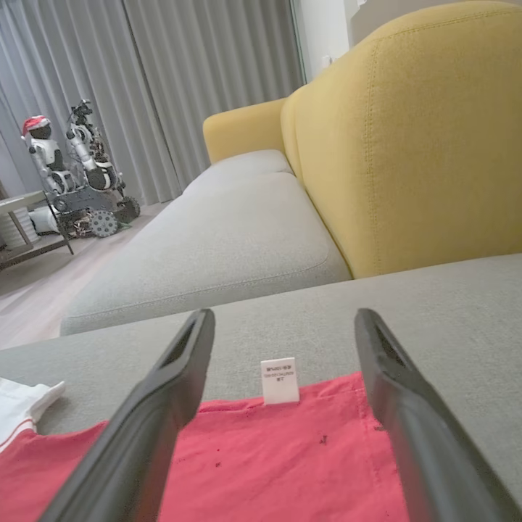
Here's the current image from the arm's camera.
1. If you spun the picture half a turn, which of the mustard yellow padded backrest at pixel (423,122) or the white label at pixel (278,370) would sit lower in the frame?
The mustard yellow padded backrest.
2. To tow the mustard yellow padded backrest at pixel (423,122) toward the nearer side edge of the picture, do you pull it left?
No.
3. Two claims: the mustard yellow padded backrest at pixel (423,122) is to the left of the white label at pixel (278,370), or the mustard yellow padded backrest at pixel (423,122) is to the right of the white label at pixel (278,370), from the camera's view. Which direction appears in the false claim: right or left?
Left.
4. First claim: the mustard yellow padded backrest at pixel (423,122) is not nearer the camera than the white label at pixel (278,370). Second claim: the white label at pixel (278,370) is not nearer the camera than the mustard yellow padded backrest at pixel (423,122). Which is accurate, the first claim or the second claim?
The first claim.
